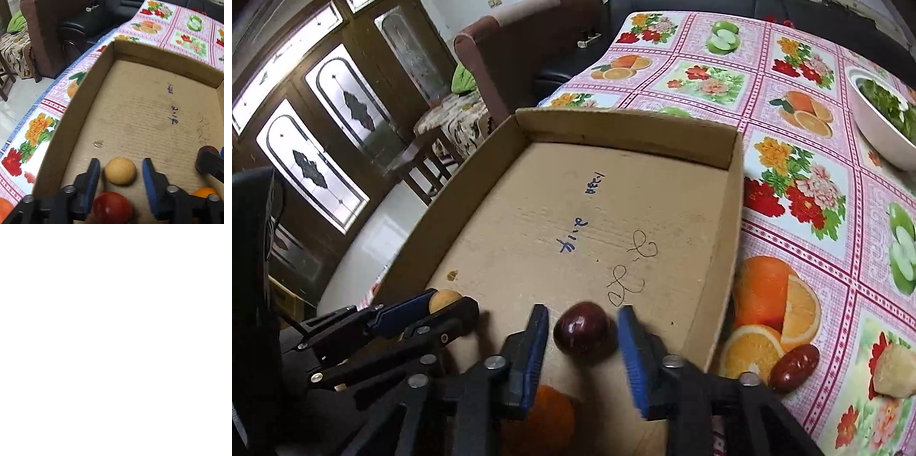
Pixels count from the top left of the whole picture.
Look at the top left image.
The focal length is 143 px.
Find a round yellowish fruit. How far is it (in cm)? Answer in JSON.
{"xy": [120, 170], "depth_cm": 11.6}
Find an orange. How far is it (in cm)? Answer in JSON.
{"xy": [206, 192], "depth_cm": 10.3}
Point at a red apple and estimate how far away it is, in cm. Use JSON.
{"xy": [113, 211], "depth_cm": 9.2}
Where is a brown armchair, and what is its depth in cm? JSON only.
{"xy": [54, 20], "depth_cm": 84.4}
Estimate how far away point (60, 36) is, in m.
1.007
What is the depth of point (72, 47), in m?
1.066
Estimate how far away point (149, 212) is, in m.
0.116
